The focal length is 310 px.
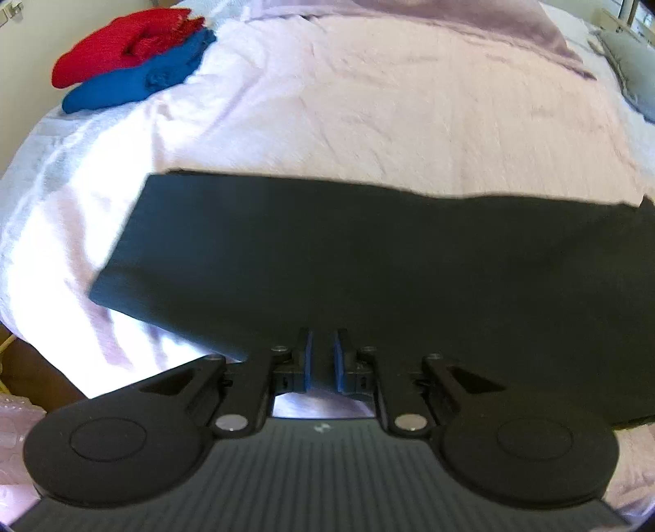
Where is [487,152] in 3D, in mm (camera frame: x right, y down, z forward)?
(194, -131, 302)

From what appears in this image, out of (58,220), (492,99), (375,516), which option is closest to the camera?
(375,516)

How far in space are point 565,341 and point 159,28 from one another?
659 mm

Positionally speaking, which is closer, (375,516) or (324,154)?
(375,516)

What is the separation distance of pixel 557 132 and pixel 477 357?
0.40 m

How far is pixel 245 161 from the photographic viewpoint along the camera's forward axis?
281 mm

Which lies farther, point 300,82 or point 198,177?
point 300,82

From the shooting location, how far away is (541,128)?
0.33 metres

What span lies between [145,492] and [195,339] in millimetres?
146

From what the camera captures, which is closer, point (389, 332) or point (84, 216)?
point (389, 332)

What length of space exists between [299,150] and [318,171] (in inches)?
1.45

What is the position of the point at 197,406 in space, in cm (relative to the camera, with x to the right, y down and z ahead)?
(-3.1, 3.6, 6.9)

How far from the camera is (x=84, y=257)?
0.24 metres

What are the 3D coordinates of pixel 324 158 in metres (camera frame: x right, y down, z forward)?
(0.005, -0.103, 0.282)

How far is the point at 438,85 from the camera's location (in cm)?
36.5

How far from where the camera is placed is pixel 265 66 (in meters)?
0.40

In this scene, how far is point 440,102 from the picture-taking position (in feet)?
1.14

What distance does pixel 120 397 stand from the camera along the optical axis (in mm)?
61

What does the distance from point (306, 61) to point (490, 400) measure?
0.49 metres

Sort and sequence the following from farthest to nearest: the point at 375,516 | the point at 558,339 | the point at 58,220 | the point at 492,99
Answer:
the point at 492,99, the point at 58,220, the point at 558,339, the point at 375,516

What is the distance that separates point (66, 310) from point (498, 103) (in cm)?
57.4

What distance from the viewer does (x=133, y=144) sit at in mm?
310

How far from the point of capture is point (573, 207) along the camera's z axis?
21.6cm
